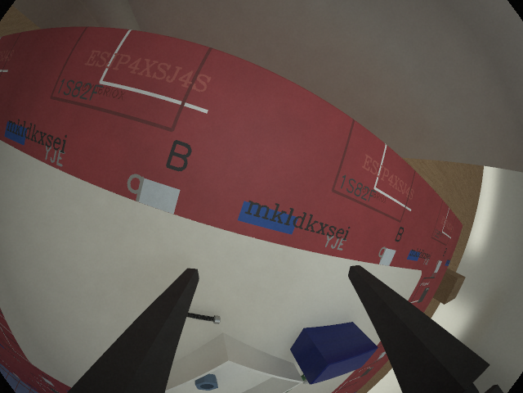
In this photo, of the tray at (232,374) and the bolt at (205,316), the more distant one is the tray.
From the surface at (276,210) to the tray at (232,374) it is twenty-two centimetres.
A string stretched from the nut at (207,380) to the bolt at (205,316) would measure eleven centimetres.
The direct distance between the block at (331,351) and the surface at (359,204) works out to fifteen centimetres.
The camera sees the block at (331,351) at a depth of fifteen centimetres.
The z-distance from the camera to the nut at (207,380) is fifteen centimetres.
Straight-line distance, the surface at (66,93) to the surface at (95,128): five centimetres.
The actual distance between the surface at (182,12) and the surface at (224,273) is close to forty-three centimetres.
